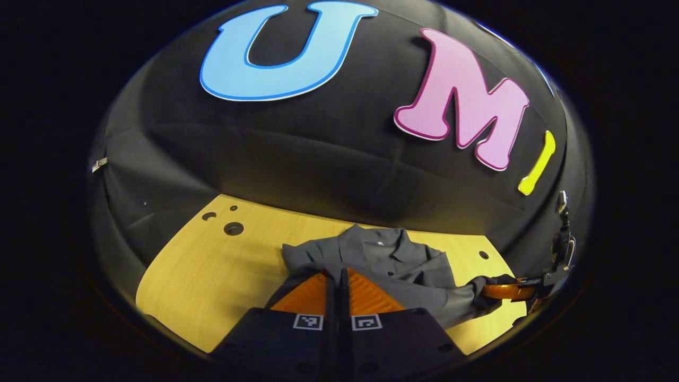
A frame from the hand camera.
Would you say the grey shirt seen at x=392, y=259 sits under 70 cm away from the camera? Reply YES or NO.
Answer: YES
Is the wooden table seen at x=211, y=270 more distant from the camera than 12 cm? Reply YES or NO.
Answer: YES
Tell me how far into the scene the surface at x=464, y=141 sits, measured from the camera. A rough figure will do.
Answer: ~26 cm
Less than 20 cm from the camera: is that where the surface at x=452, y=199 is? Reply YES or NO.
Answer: NO
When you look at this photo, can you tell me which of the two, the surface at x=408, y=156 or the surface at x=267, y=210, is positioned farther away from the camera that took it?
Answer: the surface at x=267, y=210
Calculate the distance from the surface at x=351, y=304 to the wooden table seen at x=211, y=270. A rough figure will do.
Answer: ~33 cm
